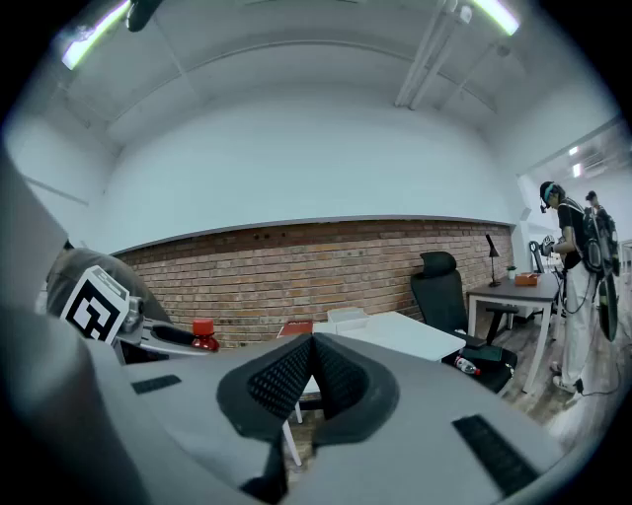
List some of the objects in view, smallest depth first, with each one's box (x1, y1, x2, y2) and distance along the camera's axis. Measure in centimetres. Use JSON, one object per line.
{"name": "plastic bottle", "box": [192, 319, 219, 352], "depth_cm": 16.8}
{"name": "white table", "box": [303, 312, 465, 394], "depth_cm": 66.2}
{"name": "white box", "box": [336, 316, 369, 335], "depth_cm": 68.1}
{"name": "red book", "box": [277, 321, 313, 337], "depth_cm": 76.9}
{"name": "white box", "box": [327, 308, 368, 324], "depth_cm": 80.4}
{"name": "black office chair", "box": [411, 252, 517, 393], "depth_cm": 81.0}

